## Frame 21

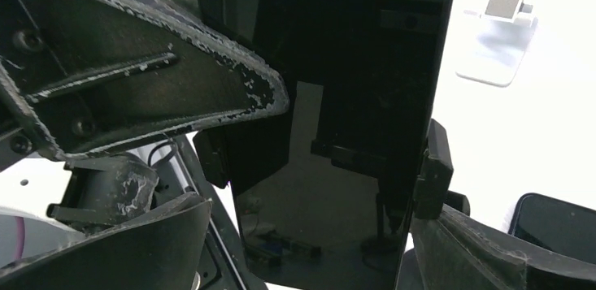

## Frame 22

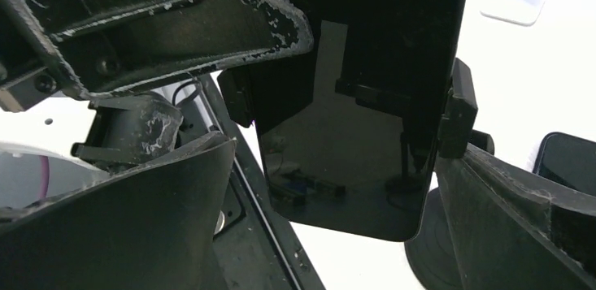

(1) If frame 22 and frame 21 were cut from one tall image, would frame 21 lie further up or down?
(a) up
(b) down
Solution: a
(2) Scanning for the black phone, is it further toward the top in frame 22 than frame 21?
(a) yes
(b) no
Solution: a
